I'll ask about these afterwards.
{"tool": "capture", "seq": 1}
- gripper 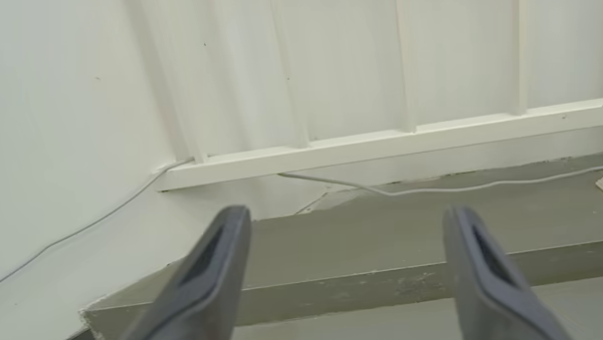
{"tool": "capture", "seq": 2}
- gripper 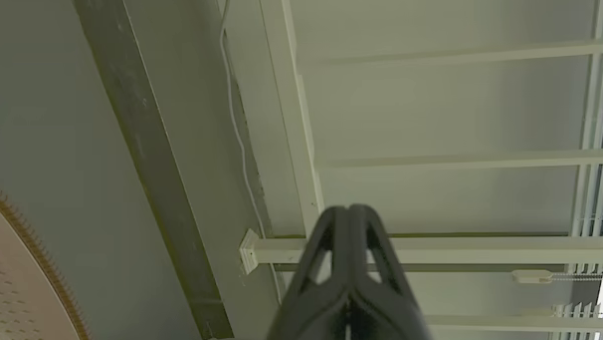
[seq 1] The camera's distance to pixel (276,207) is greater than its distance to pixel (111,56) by 0.27 m.
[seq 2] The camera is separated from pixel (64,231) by 0.64 m.
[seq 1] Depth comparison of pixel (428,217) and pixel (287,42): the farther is pixel (428,217).
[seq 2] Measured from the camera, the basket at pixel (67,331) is 0.48 m away.
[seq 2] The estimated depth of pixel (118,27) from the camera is 0.69 m.
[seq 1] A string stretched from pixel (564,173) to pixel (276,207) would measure 0.62 m.
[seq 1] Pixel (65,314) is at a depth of 0.84 m.
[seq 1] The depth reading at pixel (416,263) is 0.80 m.
